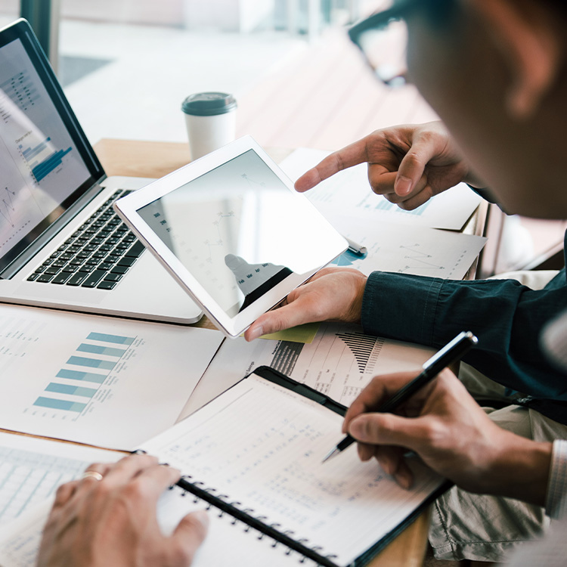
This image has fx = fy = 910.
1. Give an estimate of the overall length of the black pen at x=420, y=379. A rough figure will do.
Approximately 15 cm
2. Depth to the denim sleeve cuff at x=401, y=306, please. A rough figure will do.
Approximately 84 cm
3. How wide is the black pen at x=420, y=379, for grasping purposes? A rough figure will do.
Approximately 1 cm
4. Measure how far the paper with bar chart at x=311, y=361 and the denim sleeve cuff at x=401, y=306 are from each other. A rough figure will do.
Approximately 10 cm
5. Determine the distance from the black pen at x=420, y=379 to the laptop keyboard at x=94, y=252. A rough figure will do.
Approximately 43 cm
